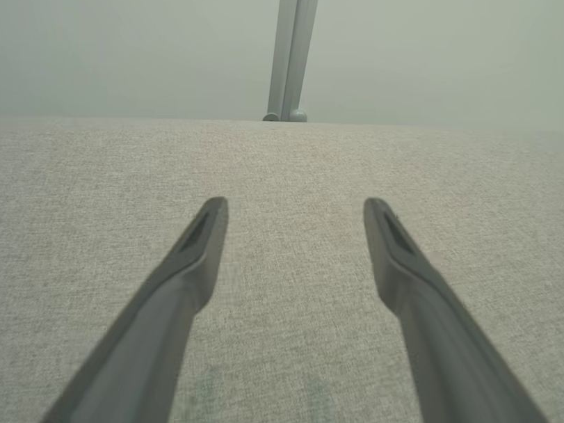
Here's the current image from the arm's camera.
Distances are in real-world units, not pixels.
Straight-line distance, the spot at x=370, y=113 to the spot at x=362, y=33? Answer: 18.4 cm.
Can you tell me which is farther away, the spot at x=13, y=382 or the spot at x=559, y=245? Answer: The spot at x=559, y=245.
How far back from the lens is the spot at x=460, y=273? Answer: 21.7 cm.
